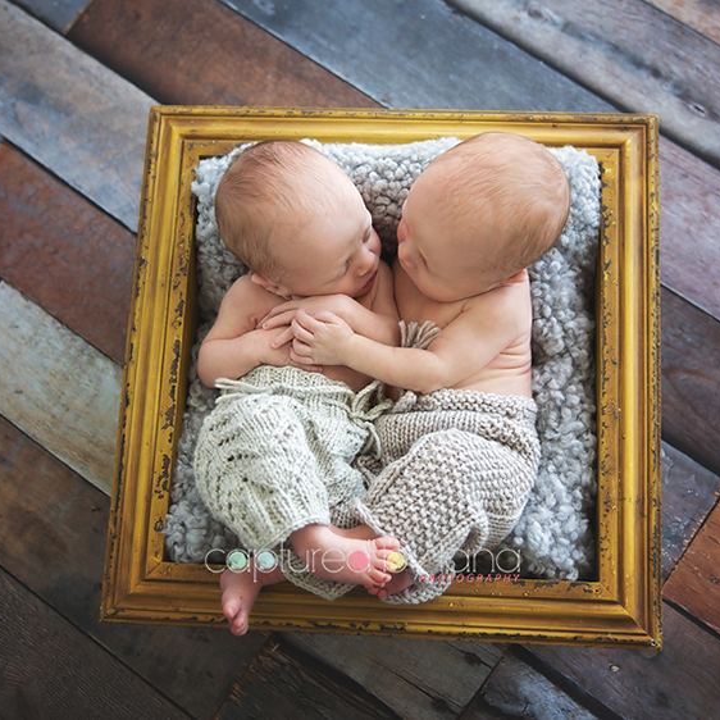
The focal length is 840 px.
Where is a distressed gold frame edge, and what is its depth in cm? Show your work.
Location: (616, 391)
Opposite edges: (128, 352), (659, 433)
Size in pixels = √((659 − 128)² + (433 − 352)²) = 537 px
Actual size ≈ 37.4 cm
Distance from the camera = focal length × actual size ÷ size in pixels = 840 × 37.4 ÷ 537 = 58.5 cm
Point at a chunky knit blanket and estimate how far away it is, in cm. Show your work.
Location: (551, 349)
Opposite edges: (201, 299), (593, 395)
Size in pixels = √((593 − 201)² + (395 − 299)²) = 404 px
Actual size ≈ 29.9 cm
Distance from the camera = focal length × actual size ÷ size in pixels = 840 × 29.9 ÷ 404 = 62.2 cm
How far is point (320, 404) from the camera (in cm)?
60.1
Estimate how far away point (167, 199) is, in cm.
61.9
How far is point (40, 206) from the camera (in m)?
0.801
